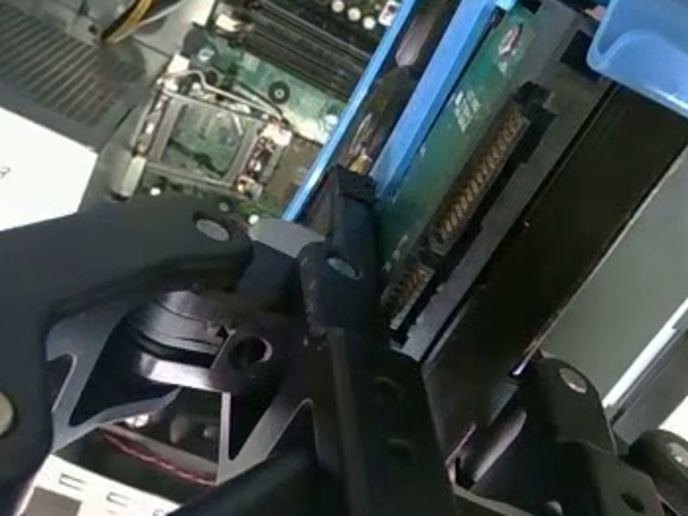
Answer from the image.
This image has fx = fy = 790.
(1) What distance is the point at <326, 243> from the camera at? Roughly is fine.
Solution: Approx. 5 inches.
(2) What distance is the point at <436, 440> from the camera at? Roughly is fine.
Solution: Approx. 3 inches.
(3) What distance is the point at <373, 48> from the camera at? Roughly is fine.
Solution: Approx. 16 inches.
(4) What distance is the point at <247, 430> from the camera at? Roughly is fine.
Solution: Approx. 4 inches.
